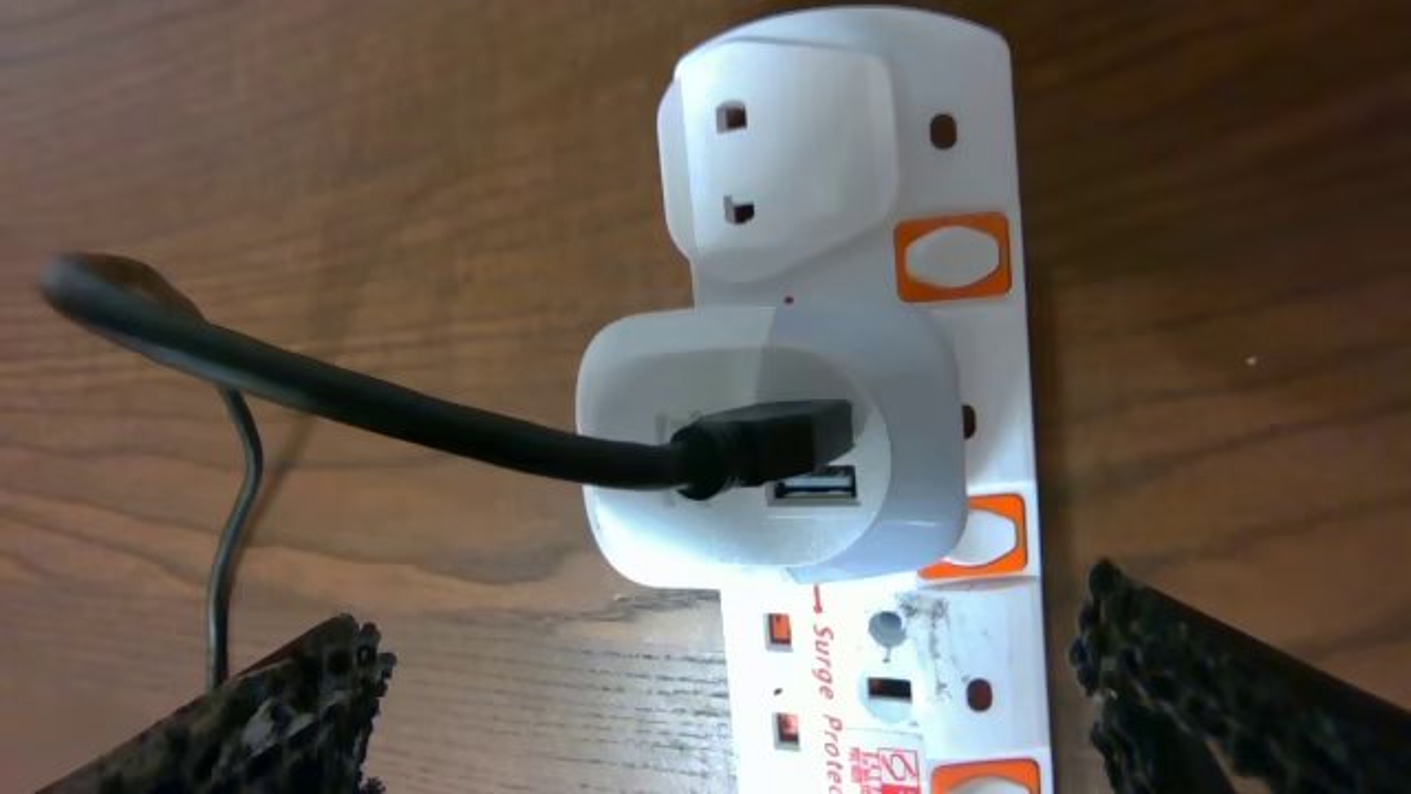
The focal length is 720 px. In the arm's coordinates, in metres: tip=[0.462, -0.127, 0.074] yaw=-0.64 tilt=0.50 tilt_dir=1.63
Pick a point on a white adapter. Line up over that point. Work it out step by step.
White adapter: pixel (865, 519)
Where the gripper would land: (749, 596)
Gap right in the picture ≈ 0.020 m
Gap up in the picture ≈ 0.015 m
Picture right, in the arm's axes = (cos(yaw), sin(yaw)) = (cos(-0.64), sin(-0.64)) = (0.802, -0.597)
Picture up, in the arm's axes = (-sin(yaw), cos(yaw)) = (0.597, 0.802)
Move = gap right × picture right + gap up × picture up = 0.020 × (0.802, -0.597) + 0.015 × (0.597, 0.802) = (0.025, 0.000) m
Target = tip + move = (0.462, -0.127) + (0.025, 0.000) = (0.487, -0.127) m
Length of the move = √(0.025² + 0.000²) = 0.025 m
Already lined up (within 0.02 m)? 0.025 ≥ 0.02, so no
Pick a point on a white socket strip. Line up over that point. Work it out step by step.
White socket strip: pixel (841, 173)
Where the gripper would land: (749, 596)
Gap right in the picture ≈ 0.011 m
Gap up in the picture ≈ 0.074 m
Picture right, in the arm's axes = (cos(yaw), sin(yaw)) = (cos(-0.64), sin(-0.64)) = (0.802, -0.597)
Picture up, in the arm's axes = (-sin(yaw), cos(yaw)) = (0.597, 0.802)
Move = gap right × picture right + gap up × picture up = 0.011 × (0.802, -0.597) + 0.074 × (0.597, 0.802) = (0.053, 0.053) m
Target = tip + move = (0.462, -0.127) + (0.053, 0.053) = (0.515, -0.074) m
Length of the move = √(0.053² + 0.053²) = 0.075 m
Already lined up (within 0.02 m)? 0.075 ≥ 0.02, so no
